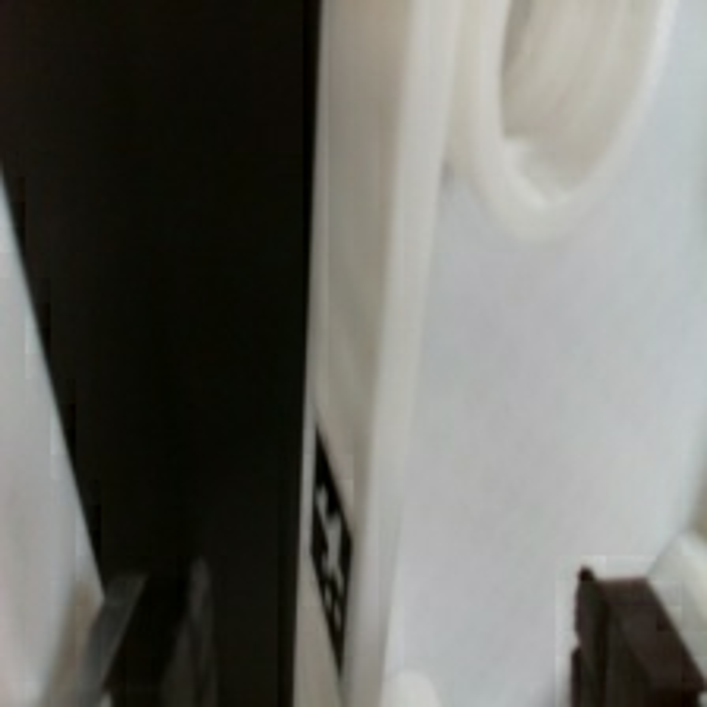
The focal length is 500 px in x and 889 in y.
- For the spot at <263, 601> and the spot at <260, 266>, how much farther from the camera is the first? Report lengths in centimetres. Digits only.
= 2.3
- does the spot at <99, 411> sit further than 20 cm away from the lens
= no
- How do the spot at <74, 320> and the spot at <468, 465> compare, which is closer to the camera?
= spot at <74, 320>
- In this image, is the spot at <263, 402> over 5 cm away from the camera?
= yes
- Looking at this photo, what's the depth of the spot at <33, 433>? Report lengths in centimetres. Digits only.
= 8.0
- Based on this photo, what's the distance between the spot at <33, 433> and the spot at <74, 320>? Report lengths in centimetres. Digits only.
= 1.3
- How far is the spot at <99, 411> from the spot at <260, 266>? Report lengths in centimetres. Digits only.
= 3.0
